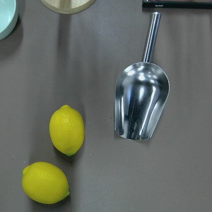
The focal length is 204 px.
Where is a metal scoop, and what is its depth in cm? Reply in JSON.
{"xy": [141, 106], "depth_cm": 38.2}
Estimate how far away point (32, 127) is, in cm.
42.1
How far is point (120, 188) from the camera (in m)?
0.396
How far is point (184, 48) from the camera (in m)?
0.417
